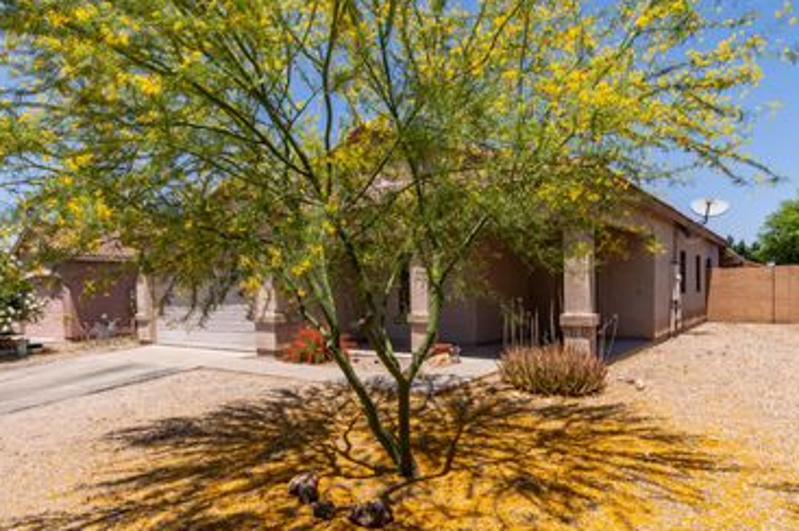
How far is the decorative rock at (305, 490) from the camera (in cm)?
494.7
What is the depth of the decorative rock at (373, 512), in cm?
442.6
